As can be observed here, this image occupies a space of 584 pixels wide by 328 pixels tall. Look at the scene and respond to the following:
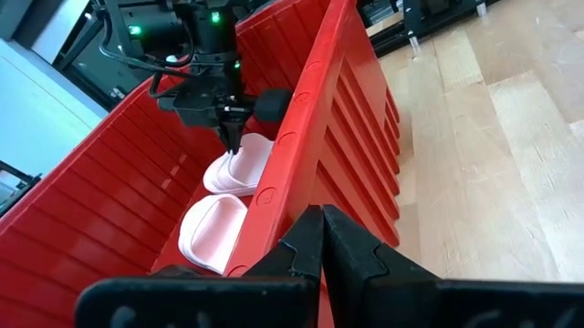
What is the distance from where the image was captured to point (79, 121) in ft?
13.355

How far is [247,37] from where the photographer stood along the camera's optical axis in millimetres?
422

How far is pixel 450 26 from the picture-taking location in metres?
0.512

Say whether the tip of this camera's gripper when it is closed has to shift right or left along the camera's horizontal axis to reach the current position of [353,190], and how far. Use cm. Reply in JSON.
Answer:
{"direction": "right", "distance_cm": 3.5}

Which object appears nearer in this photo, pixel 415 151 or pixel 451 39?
pixel 415 151

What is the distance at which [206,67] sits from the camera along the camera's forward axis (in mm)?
365

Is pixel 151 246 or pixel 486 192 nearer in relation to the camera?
pixel 486 192

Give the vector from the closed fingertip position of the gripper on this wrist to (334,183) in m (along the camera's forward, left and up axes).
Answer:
(0.088, -0.017, 0.008)

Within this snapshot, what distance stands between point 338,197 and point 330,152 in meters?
0.031

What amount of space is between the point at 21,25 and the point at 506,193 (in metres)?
5.142

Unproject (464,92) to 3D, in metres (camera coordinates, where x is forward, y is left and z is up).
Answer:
(0.385, -0.224, 0.098)

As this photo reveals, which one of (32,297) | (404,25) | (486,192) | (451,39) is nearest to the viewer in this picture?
(486,192)

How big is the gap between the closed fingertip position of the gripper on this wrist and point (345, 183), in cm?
10.9

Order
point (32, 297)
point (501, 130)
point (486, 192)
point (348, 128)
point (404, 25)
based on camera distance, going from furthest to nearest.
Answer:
point (404, 25), point (32, 297), point (501, 130), point (486, 192), point (348, 128)

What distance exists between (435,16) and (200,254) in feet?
1.809

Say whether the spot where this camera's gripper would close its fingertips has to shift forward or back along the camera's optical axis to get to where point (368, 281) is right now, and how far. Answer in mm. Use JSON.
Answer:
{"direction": "back", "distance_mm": 52}

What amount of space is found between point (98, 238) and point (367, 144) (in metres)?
0.405

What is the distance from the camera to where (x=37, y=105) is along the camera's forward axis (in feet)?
12.079

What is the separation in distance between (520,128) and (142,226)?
0.538 m

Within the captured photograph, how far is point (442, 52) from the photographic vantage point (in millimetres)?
477

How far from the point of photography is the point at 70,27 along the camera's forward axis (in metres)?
3.583

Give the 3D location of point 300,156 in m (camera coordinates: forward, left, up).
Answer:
(0.126, -0.003, 0.005)

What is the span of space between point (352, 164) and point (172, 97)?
274 millimetres

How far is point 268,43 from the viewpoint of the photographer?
0.421 meters

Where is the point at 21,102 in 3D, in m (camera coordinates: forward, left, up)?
(3.537, 3.300, 0.780)

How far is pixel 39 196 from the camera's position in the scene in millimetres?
380

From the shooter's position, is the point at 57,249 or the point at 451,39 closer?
the point at 57,249
